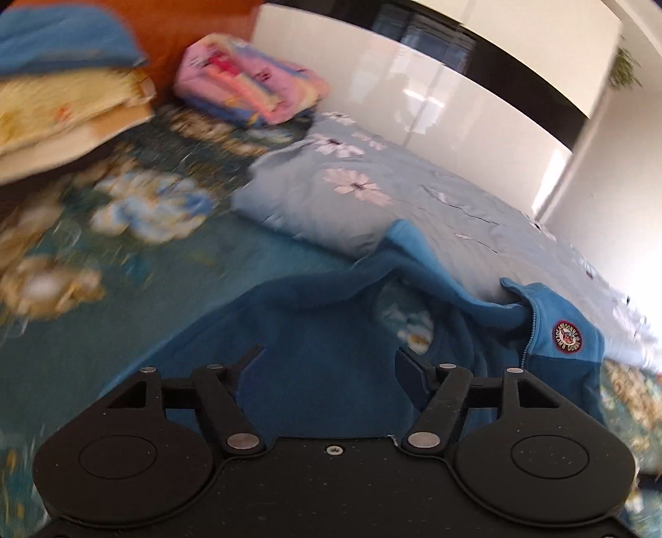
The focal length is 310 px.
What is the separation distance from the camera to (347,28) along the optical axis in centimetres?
125.0

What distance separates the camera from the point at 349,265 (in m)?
0.428

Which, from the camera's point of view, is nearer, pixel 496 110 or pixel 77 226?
pixel 77 226

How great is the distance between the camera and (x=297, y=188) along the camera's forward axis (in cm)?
40.8

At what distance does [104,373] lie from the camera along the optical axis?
182 mm

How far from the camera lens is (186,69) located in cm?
69.5

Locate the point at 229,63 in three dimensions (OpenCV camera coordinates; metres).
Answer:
(-0.321, -0.644, 0.731)

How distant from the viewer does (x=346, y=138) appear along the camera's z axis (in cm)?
91.4

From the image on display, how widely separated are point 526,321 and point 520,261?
0.300m

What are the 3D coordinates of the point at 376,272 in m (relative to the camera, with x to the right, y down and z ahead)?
(0.045, -0.004, 0.341)

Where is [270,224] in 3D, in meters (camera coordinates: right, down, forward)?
(-0.088, -0.071, 0.405)

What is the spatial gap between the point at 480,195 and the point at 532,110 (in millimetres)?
944

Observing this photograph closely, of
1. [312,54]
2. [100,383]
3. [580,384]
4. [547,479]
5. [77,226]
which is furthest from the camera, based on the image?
[312,54]

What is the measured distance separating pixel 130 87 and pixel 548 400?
0.588 m

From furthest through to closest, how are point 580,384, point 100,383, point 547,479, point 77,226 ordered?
point 580,384
point 77,226
point 100,383
point 547,479

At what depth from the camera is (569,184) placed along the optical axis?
2663 millimetres

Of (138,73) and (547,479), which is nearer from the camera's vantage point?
(547,479)

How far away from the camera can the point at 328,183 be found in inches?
19.45

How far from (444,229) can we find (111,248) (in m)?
0.538

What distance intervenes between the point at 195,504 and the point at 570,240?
3526 mm

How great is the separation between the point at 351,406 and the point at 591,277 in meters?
1.279

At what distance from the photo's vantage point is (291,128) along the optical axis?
96.6 cm
